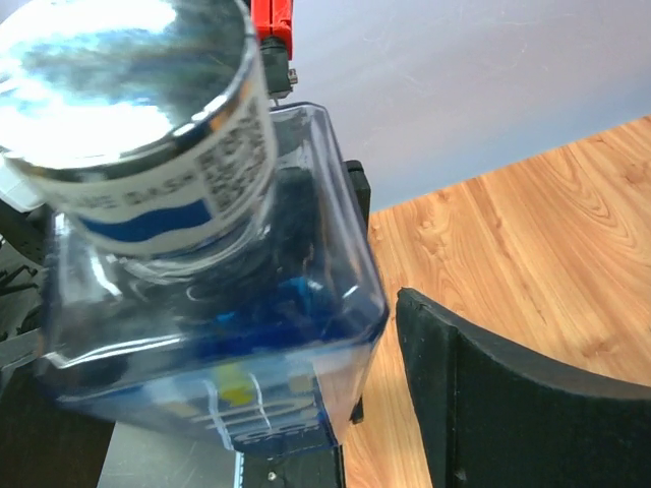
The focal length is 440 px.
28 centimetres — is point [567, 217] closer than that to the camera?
no

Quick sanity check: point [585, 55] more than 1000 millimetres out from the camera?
no

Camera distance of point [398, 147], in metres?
~0.718 metres

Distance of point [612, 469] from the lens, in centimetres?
~6.1 centimetres

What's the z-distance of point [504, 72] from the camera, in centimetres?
~64.8 centimetres

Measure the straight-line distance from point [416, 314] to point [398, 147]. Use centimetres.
~62.0 centimetres

